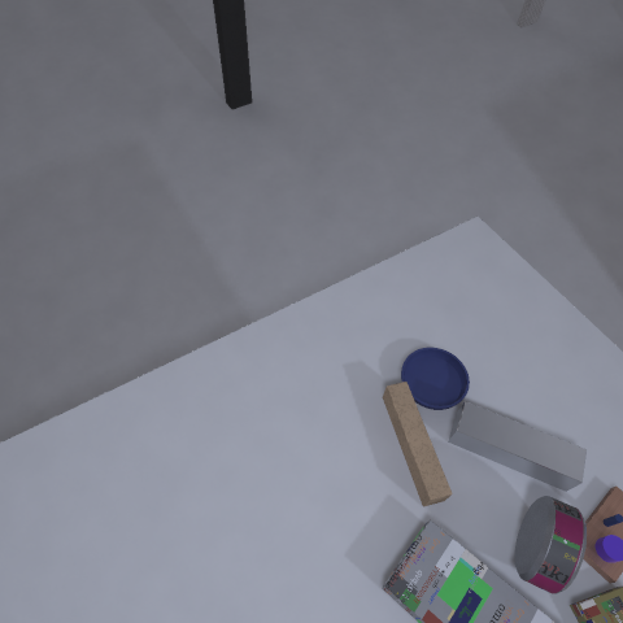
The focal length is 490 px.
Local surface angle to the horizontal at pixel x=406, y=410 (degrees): 0°
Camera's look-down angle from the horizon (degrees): 57°
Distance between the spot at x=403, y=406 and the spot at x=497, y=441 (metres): 0.108 m
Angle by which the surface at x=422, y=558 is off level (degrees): 0°
